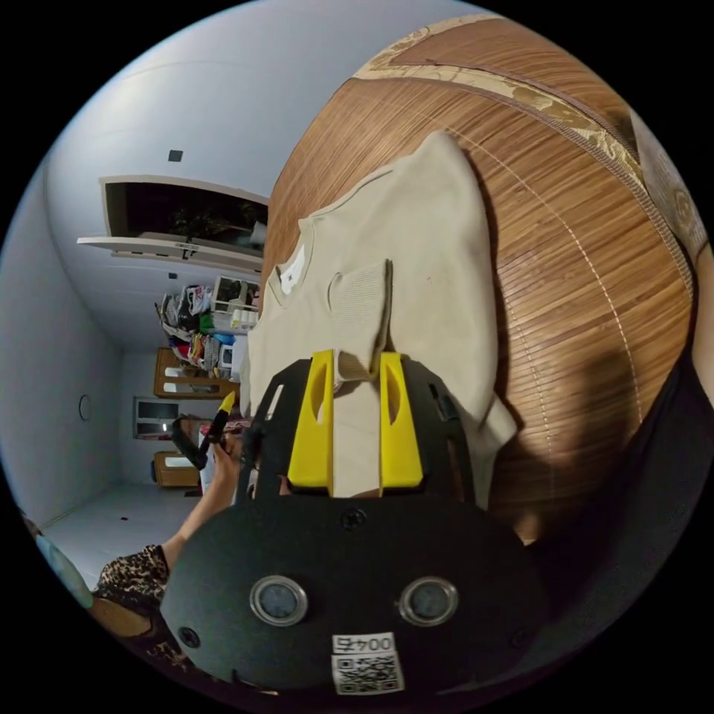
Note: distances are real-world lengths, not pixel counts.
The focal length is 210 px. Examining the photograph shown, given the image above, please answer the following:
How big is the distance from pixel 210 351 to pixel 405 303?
272.5 cm

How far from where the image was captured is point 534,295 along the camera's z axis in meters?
0.10

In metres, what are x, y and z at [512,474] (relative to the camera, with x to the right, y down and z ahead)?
(0.100, 0.073, 0.102)

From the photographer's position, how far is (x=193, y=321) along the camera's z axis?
2.04 metres

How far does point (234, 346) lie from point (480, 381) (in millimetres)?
2712

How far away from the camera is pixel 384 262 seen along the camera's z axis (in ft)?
0.56

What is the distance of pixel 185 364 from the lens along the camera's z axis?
2862 millimetres

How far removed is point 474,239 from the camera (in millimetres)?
104

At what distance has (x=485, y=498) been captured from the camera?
0.10 meters

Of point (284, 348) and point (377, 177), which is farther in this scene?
point (284, 348)

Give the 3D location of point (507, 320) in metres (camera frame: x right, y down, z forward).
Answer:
(0.096, -0.026, 0.113)

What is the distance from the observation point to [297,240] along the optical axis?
426 millimetres

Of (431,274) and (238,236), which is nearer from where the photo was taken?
(431,274)

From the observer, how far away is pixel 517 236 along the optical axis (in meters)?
0.10

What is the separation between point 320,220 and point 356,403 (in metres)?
0.31

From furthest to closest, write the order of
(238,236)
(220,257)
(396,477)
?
1. (238,236)
2. (220,257)
3. (396,477)

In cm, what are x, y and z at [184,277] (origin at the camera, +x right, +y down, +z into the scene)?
(-209.9, -101.7, 184.6)

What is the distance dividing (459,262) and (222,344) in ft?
9.05

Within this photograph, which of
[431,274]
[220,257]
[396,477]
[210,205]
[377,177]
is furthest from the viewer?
[210,205]

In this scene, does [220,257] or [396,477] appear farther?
[220,257]

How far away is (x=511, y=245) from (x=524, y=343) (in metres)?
0.07

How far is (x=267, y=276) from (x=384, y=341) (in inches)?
24.27

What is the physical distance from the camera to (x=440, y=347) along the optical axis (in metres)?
0.13
